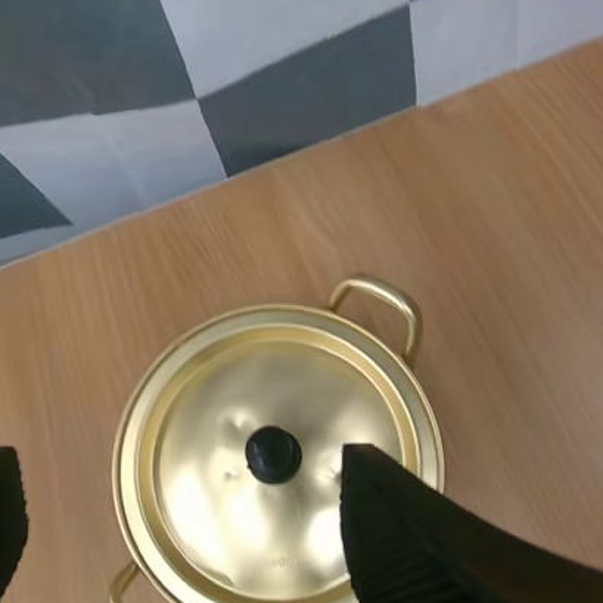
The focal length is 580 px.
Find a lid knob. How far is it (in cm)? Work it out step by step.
Location: (273, 451)
Edge pixels: (273, 426), (273, 482)
Size in pixels = 482 - 426 = 56 px
Actual size ≈ 2.6 cm
Distance from the camera = focal length × actual size / size in pixels = 580 × 2.6 / 56 = 26.9 cm
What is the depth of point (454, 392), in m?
0.359
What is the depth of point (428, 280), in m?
0.388
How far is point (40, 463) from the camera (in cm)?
39.6
